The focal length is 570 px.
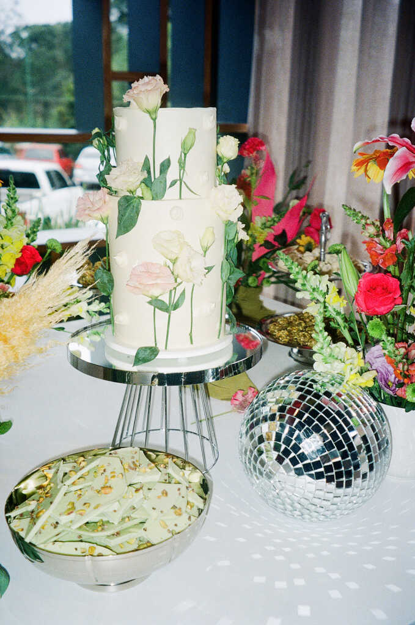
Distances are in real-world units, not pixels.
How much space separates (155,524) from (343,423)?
0.93ft

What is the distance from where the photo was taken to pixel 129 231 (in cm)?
82

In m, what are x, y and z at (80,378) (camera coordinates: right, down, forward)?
(-0.30, 0.16, 1.37)

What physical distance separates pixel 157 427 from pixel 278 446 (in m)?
0.40

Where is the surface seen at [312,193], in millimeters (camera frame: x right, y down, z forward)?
(541, -619, 2975)

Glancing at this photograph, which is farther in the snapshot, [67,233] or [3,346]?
[67,233]

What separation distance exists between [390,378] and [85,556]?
51cm

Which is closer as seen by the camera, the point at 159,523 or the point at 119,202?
the point at 159,523

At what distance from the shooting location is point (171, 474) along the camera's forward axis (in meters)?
0.75

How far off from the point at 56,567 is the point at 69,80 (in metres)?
3.16

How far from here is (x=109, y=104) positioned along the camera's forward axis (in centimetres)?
319

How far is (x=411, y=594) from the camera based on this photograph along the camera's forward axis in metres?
0.70

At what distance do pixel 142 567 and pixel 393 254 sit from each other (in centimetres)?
56

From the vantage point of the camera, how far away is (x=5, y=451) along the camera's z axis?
1.02 meters

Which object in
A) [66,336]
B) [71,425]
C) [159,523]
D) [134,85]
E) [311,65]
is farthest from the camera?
[311,65]

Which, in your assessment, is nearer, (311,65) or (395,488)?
(395,488)

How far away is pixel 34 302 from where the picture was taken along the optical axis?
0.80 metres

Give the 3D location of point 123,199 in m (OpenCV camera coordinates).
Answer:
(-0.12, -0.16, 0.79)

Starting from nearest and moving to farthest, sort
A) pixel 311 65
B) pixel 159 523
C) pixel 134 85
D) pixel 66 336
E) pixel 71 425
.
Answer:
pixel 159 523
pixel 134 85
pixel 71 425
pixel 66 336
pixel 311 65

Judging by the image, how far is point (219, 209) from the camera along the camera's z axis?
0.83 metres

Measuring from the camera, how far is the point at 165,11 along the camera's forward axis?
313 centimetres

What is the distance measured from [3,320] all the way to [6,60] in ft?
9.46

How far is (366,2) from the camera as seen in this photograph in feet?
8.05
